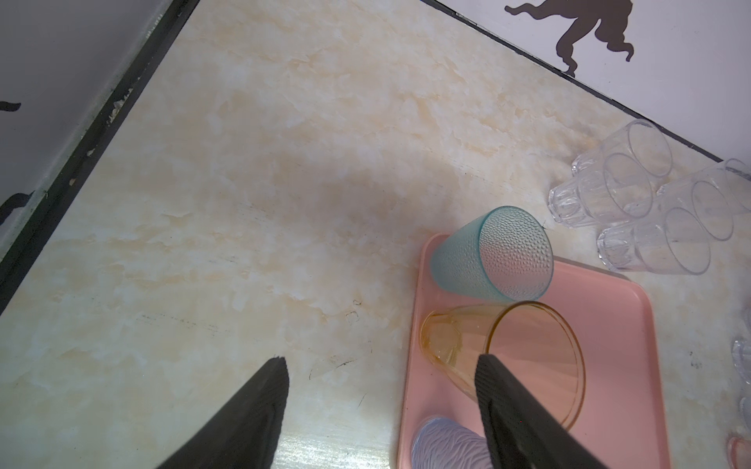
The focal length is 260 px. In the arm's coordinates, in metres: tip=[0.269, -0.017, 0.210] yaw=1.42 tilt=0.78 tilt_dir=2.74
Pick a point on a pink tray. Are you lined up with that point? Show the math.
Pink tray: pixel (603, 305)
Spot straight below the gripper: (331, 329)
Gap right in the picture ≈ 0.397 m
Gap up in the picture ≈ 0.021 m
Picture right, in the arm's axes = (cos(yaw), sin(yaw)) = (cos(1.42), sin(1.42)) = (0.150, 0.989)
Picture up, in the arm's axes = (-sin(yaw), cos(yaw)) = (-0.989, 0.150)
Move = gap right × picture right + gap up × picture up = 0.397 × (0.150, 0.989) + 0.021 × (-0.989, 0.150) = (0.039, 0.396) m
New position = tip + move = (0.269, -0.017) + (0.039, 0.396) = (0.308, 0.379) m
Distance to move = √(0.039² + 0.396²) = 0.398 m
Lined up (within 0.02 m)? 0.398 ≥ 0.02, so no
